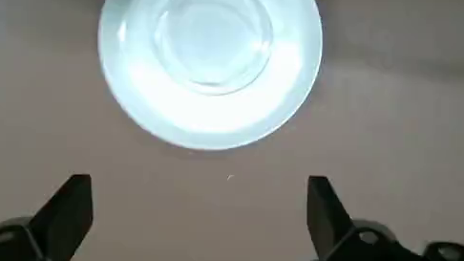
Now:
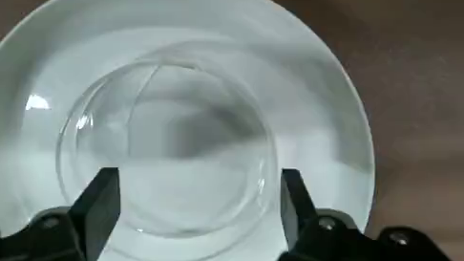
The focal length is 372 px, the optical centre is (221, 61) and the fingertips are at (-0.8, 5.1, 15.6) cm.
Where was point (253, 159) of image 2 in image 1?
[259, 41]
